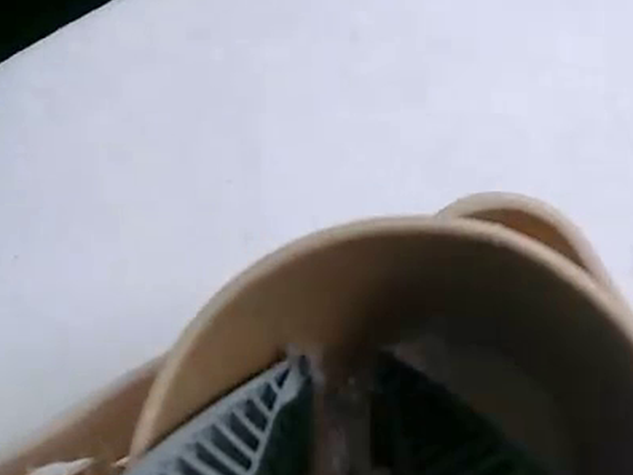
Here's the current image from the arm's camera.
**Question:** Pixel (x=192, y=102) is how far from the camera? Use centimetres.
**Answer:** 31.0 cm

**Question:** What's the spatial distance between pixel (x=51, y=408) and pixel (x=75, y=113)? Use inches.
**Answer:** 4.9 in

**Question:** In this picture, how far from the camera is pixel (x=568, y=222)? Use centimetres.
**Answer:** 26.0 cm

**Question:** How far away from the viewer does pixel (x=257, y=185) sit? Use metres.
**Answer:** 0.295 m

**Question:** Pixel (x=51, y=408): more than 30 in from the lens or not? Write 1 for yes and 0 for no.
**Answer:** 0

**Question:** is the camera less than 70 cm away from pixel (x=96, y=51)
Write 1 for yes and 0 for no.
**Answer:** 1

